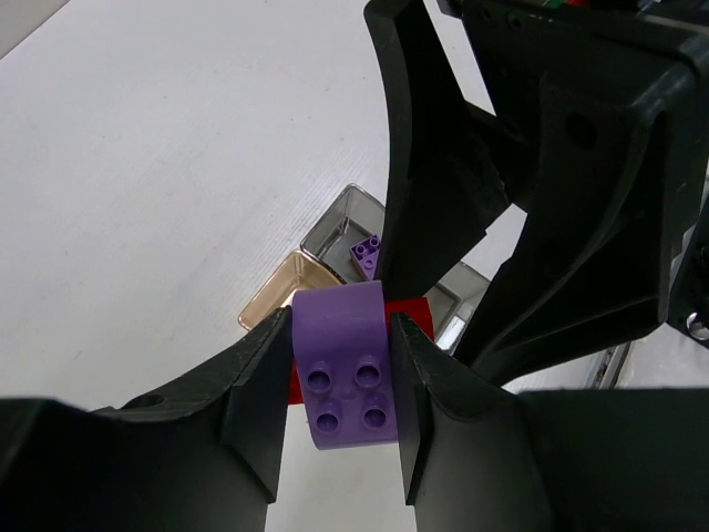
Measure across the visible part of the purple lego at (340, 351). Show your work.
Real span ≈ 5.7 cm
Edge pixels: (334, 287), (351, 445)
Apparent span = sqrt((351 - 334)^2 + (445 - 287)^2) = 159 px
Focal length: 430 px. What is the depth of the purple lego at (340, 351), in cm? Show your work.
Depth = focal length * real span / apparent span = 430 * 5.7 / 159 = 15.4 cm
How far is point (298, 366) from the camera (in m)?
0.15
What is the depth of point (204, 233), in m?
0.43
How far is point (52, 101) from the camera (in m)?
0.45
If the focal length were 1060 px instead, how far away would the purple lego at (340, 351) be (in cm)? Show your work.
Depth = focal length * real span / apparent span = 1060 * 5.7 / 159 = 38.0 cm
